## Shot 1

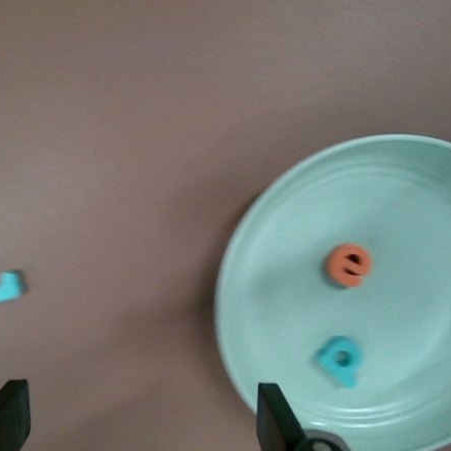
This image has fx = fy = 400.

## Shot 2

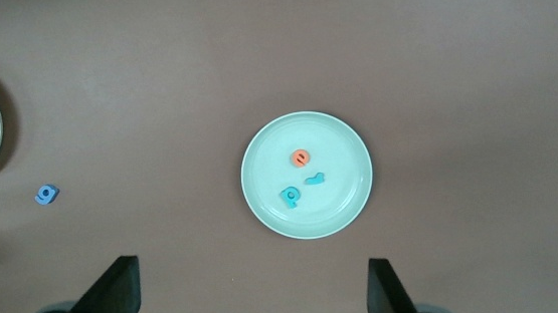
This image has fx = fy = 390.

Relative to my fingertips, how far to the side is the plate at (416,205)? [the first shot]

Right by 162 mm.

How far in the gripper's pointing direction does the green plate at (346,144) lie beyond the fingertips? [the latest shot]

Around 433 mm.

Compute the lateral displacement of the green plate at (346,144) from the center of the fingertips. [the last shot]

Right by 112 mm.

